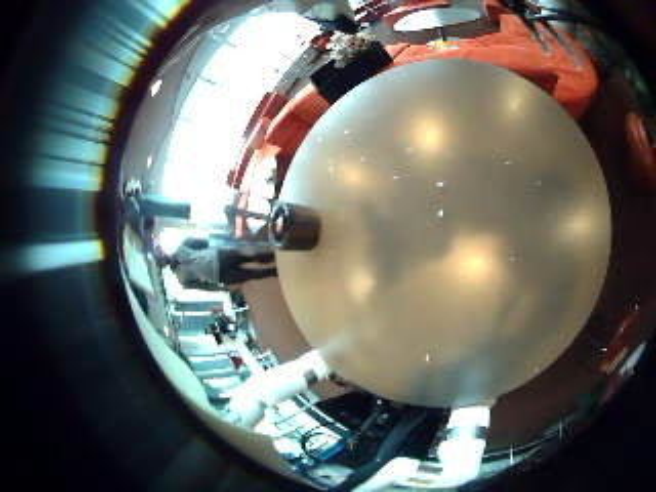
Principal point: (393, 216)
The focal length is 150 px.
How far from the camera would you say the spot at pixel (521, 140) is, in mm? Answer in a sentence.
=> The spot at pixel (521, 140) sits 194 mm from the camera.
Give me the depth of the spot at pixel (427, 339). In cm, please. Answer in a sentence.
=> The z-distance from the camera to the spot at pixel (427, 339) is 22.3 cm.
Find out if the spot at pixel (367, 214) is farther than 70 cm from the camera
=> No.
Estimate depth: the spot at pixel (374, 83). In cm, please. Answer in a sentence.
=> Along the camera's viewing axis, the spot at pixel (374, 83) is 36.3 cm out.
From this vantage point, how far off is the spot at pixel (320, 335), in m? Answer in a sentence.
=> Relative to the camera, the spot at pixel (320, 335) sits at a depth of 0.332 m.
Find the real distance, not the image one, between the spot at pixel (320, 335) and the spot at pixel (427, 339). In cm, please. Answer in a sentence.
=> Measured point to point, the spot at pixel (320, 335) and the spot at pixel (427, 339) are 30.5 cm apart.
